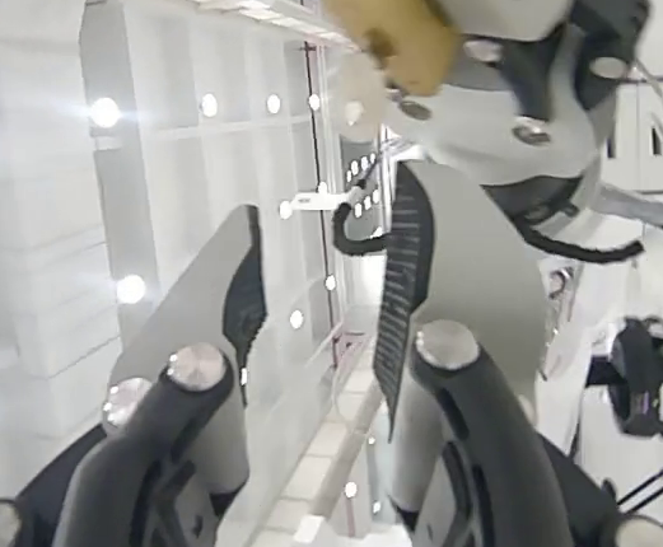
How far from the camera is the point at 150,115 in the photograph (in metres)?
5.633

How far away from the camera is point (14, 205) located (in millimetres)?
4251

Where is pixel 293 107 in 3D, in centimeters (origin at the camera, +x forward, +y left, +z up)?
(769.8, 41.0, 215.6)

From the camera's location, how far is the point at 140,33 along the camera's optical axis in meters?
5.483

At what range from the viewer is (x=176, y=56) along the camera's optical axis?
19.413 feet

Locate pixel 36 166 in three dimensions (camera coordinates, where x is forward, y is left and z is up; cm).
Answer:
(441.4, 220.0, 81.6)

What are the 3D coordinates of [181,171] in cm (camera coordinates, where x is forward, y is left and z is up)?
(598.9, 144.5, 104.0)

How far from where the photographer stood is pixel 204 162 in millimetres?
6280

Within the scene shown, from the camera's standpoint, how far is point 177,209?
5.962 m

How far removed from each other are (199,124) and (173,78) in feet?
1.761

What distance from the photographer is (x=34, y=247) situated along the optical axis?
14.445 feet

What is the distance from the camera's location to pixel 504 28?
0.433ft

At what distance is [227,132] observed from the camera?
6.569 meters
